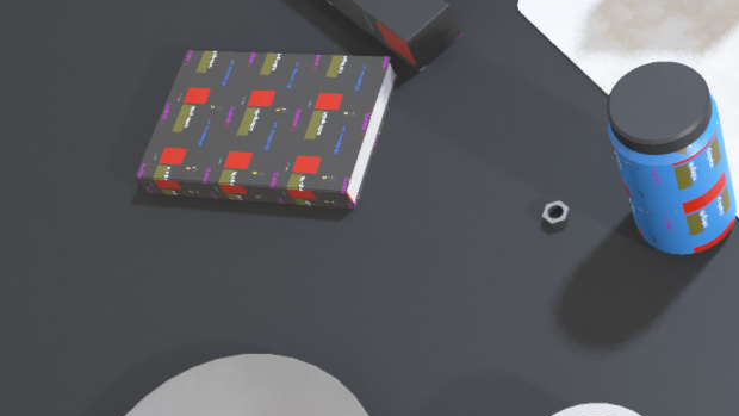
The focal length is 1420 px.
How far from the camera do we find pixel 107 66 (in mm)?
1183

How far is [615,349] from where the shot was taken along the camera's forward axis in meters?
0.898

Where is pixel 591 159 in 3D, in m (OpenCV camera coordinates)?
(0.154, -0.034, 0.982)

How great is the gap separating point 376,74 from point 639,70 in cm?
26.3

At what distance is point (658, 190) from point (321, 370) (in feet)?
0.818

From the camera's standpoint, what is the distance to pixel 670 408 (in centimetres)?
86.6

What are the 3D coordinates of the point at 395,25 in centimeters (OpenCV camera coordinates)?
(1.9, -13.5, 105.5)

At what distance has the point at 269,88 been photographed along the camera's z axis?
1081 millimetres

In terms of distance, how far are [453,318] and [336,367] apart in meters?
0.085

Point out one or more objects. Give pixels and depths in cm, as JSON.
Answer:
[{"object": "jar", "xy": [671, 156], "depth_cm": 82.6}, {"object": "nut", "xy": [559, 221], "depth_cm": 95.3}, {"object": "book", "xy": [269, 128], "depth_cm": 106.0}]

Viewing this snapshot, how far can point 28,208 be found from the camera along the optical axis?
1.124 metres

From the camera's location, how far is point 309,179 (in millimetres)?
1022

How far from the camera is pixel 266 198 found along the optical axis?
1.047 metres

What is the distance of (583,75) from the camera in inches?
40.27

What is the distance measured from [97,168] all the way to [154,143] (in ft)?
0.211
